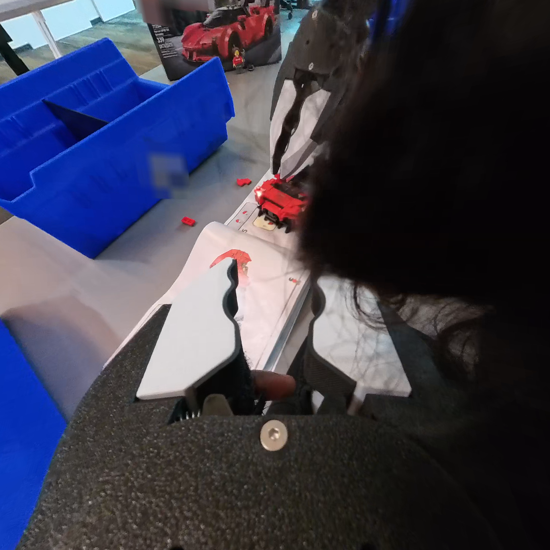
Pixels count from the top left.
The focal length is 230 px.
Please compare the big blue plastic bin near (113, 154) and the printed cardboard set box near (220, 38) and say which is nearer to the camera.
big blue plastic bin
Please compare the point at (247, 292) and the point at (351, 295) and say which is nearer to the camera.
point at (351, 295)
Please compare the point at (207, 120) and the point at (285, 405) and say which is nearer to the camera.
point at (285, 405)
Please compare the point at (81, 240) and the point at (129, 47) and say which is nearer to the camera.
point at (81, 240)
What's the camera's distance to the point at (237, 255)? Give it in cm.
23.0
